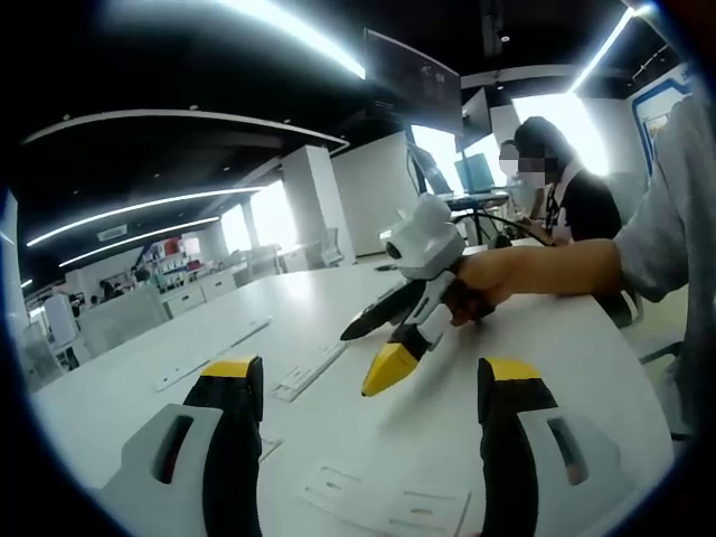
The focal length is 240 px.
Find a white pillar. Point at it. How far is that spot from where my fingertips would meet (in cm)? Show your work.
Where the fingertips would meet: pixel (363, 353), depth ≈ 12.4 cm
White pillar: pixel (309, 179), depth ≈ 406.6 cm
Ahead = object depth − fingertip depth = 406.6 − 12.4 = 394.2 cm
Right of the fingertips ≈ -107.0 cm
Down from the fingertips ≈ -155.6 cm
Straight-line distance = √(ahead² + right² + down²) = √(394.2² + (-107.0)² + (-155.6)²) = 437.1 cm
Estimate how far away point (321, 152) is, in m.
4.27
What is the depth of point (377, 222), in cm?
475.5
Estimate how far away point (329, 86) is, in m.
2.58
